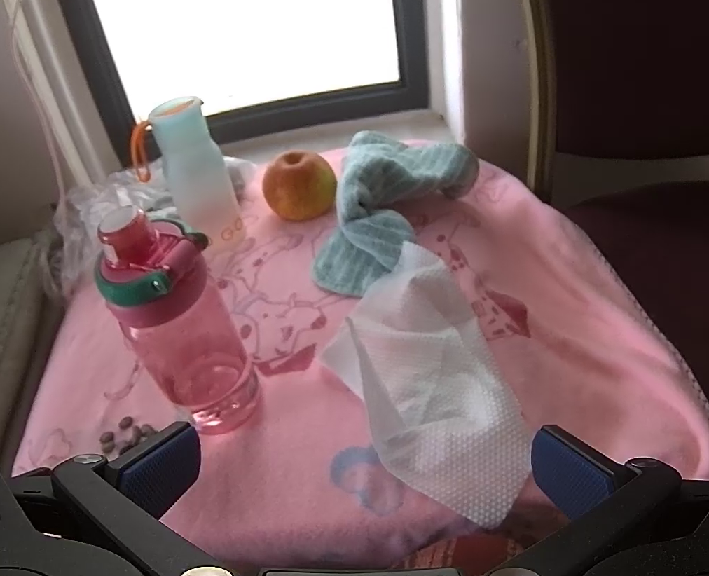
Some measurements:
distance from the apple at (300, 183) to the pink blanket at (586, 373)? roughly 33.8 cm
Next: the pink blanket at (586, 373) or the point at (605, 173), which is closer to the camera? the pink blanket at (586, 373)
The frosted pale-blue bottle at (193, 176) to the maroon chair at (705, 218), how far? roughly 55.7 cm
What's the distance from my viewpoint to the teal towel at (381, 230)? roughly 47.8 cm
